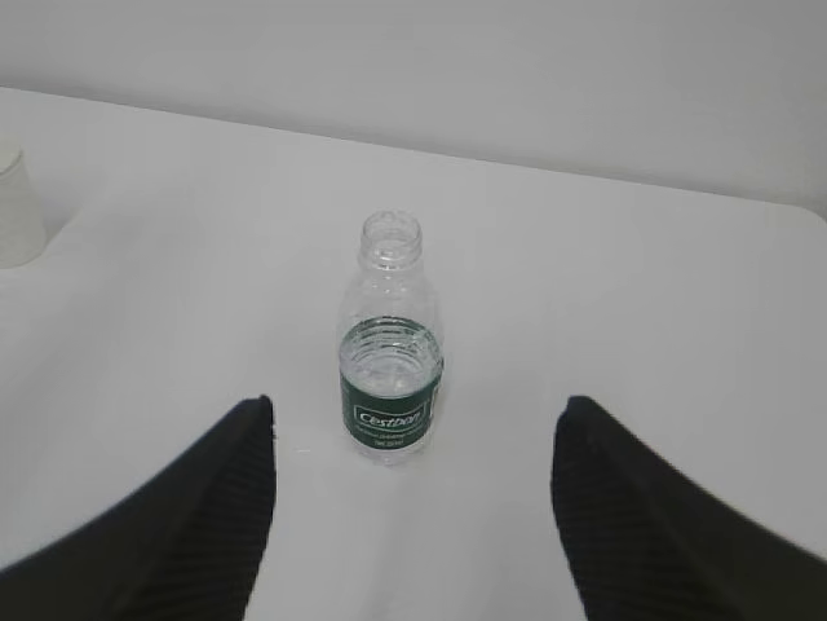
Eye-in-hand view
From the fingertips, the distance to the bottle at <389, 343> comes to 21 cm.
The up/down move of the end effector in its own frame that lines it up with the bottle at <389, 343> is 9 cm down.
